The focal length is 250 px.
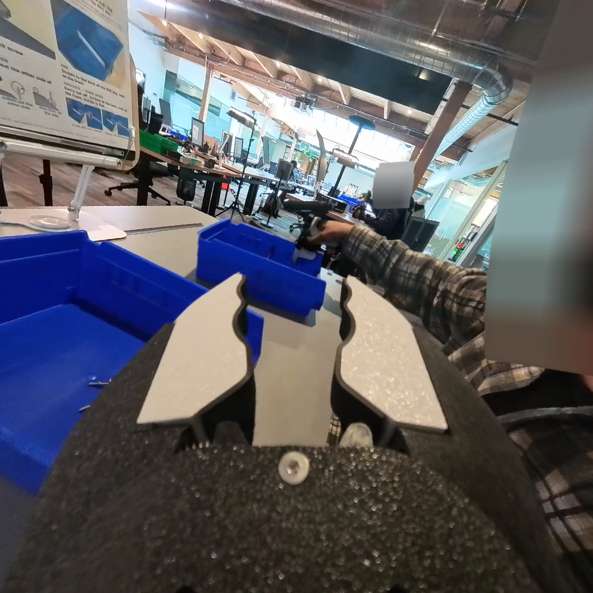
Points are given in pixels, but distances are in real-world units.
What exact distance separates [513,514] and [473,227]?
5.517 meters

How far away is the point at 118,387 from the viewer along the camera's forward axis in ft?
0.223

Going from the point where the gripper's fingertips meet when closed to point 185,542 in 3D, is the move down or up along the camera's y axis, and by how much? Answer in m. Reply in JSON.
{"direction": "down", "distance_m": 0.049}

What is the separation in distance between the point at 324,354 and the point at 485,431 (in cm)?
42.1

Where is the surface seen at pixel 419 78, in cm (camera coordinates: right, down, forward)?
(167.4, -296.7, 339.2)

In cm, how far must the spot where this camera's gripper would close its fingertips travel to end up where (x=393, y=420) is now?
9.4

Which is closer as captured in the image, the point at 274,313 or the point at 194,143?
the point at 274,313

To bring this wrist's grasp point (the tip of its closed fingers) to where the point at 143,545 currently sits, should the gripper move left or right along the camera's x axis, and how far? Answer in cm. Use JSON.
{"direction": "left", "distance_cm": 2.4}

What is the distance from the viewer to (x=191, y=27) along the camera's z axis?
420.5 cm

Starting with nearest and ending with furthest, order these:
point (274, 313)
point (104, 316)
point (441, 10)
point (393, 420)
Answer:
point (393, 420), point (104, 316), point (274, 313), point (441, 10)

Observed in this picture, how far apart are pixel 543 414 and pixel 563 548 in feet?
0.349

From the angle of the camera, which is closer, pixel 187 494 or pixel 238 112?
pixel 187 494

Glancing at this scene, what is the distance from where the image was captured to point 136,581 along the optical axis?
0.120ft

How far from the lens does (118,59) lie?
1.591 ft

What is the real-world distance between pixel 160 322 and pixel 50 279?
0.143 m

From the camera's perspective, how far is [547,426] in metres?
0.254

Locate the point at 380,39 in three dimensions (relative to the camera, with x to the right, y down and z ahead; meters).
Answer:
(1.008, -3.071, 2.979)

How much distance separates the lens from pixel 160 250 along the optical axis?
0.597m

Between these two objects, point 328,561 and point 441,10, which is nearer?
point 328,561

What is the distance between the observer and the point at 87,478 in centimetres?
5.0

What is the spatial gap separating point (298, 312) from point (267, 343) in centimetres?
14.9

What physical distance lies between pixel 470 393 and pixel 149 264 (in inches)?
14.29

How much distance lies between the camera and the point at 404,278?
1.853ft

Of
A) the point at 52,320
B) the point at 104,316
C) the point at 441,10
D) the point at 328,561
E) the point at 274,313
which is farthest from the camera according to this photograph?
the point at 441,10

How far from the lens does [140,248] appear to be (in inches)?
22.44

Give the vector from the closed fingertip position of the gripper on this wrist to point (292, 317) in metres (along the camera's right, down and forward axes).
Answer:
(-0.008, 0.056, 0.407)

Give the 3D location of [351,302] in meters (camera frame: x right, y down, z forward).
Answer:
(0.023, 0.003, 0.105)
